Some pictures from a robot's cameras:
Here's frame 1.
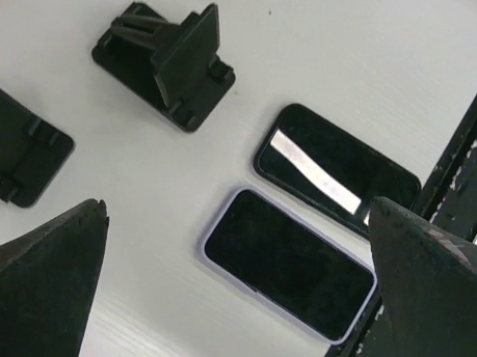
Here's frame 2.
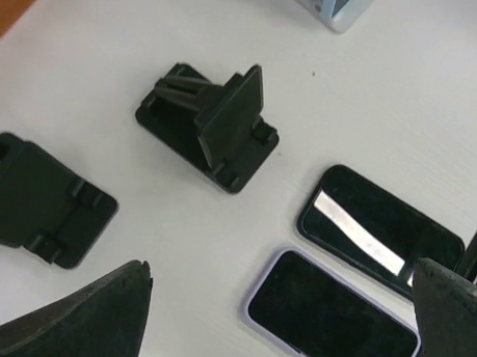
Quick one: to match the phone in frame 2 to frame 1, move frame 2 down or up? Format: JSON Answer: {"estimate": "up"}
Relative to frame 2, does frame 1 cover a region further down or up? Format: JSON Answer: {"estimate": "down"}
